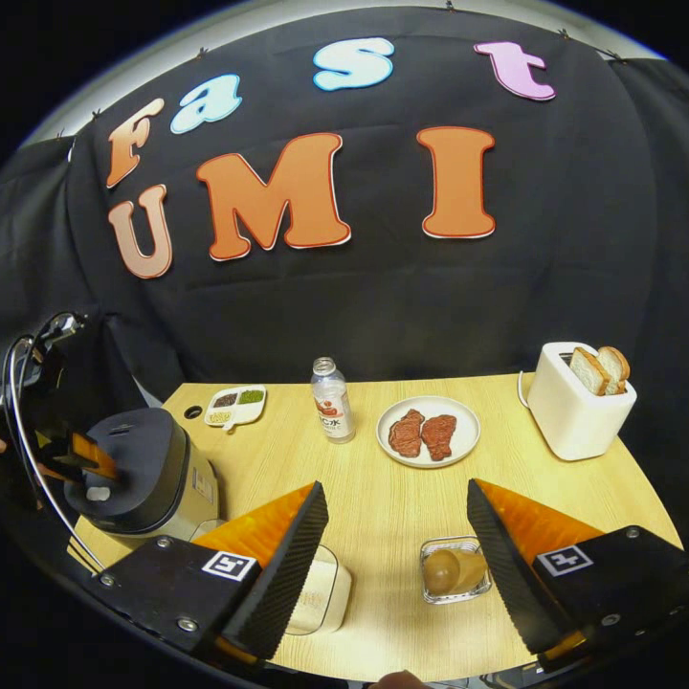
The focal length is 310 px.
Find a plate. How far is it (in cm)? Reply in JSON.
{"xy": [433, 405], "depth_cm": 64.9}
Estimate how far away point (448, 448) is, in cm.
52.8
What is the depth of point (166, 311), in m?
0.711
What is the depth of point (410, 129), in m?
0.490
